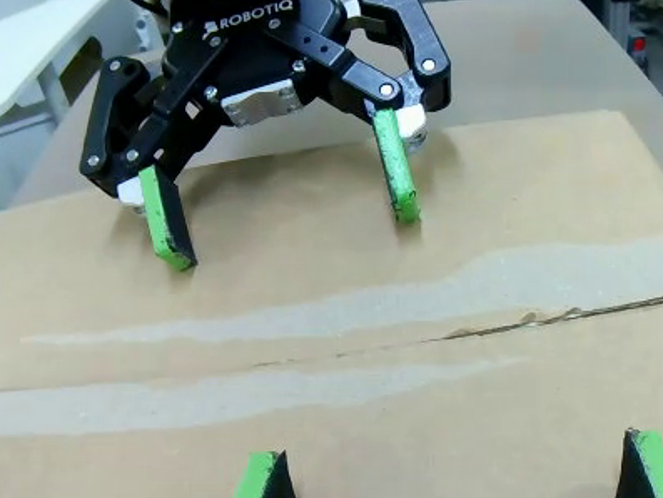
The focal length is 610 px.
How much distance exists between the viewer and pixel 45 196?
512 mm

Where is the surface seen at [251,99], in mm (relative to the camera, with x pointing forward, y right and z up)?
(242, -33, 61)

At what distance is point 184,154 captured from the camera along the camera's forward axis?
10.31 inches

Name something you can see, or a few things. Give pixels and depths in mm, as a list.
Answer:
- box [541, 401]: 164 mm

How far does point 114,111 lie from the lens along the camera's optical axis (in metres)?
0.249

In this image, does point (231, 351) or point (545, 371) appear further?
point (231, 351)

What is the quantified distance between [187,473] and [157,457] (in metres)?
0.013

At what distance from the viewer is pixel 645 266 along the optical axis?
0.626 feet

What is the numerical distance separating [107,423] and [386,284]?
109mm

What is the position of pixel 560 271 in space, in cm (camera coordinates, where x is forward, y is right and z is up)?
(19.8, 7.9, -0.7)

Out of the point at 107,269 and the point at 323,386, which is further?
the point at 107,269

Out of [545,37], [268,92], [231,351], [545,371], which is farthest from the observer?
[545,37]

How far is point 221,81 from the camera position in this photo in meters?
0.245

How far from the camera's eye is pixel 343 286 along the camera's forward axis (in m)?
0.217

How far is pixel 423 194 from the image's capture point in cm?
24.5

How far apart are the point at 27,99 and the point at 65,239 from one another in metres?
0.853

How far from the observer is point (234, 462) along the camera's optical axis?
17.1cm
